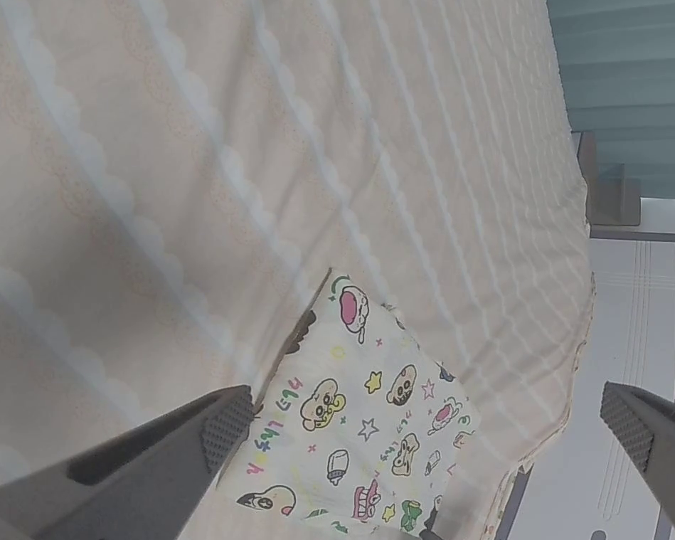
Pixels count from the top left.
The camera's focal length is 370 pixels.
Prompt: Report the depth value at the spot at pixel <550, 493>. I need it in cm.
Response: 86

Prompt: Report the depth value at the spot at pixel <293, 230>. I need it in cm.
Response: 30

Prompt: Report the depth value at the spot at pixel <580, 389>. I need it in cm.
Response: 101

